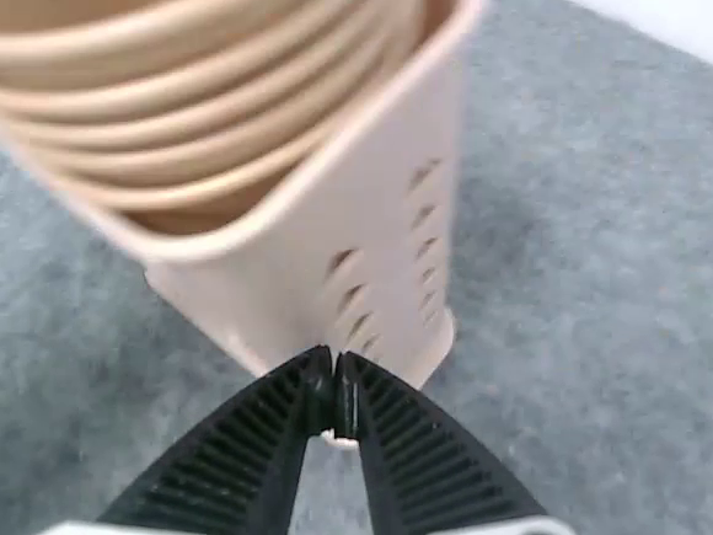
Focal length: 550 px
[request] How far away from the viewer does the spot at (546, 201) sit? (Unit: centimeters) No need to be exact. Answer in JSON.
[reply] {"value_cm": 30}
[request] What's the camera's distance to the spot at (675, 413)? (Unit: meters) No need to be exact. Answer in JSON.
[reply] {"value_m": 0.25}
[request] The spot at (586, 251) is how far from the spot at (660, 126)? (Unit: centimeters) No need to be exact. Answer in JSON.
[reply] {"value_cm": 11}
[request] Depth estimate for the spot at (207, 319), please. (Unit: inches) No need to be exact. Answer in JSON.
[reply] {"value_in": 10}
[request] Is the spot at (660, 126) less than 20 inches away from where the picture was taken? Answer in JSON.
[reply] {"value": true}
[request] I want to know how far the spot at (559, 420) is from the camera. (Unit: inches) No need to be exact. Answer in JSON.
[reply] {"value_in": 10}
